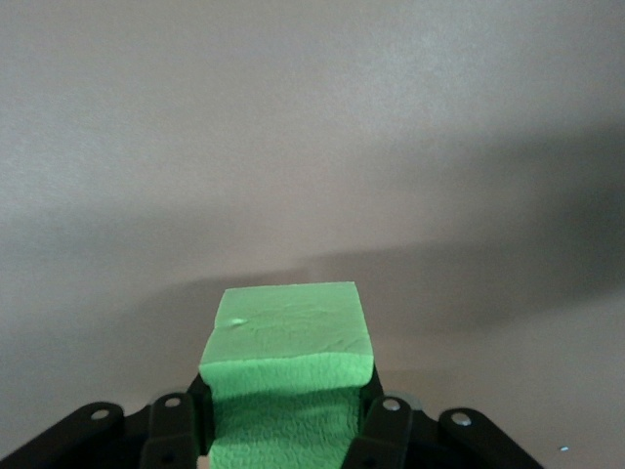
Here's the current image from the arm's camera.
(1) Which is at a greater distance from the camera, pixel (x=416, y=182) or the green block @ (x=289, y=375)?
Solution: Pixel (x=416, y=182)
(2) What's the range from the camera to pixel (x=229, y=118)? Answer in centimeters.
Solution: 22.6 centimeters
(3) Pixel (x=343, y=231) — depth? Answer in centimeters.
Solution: 24.8 centimeters
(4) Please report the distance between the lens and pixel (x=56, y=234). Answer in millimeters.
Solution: 231 millimeters
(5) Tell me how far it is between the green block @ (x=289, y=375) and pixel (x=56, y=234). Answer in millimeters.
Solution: 187 millimeters
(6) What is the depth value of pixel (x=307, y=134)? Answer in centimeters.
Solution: 23.2 centimeters
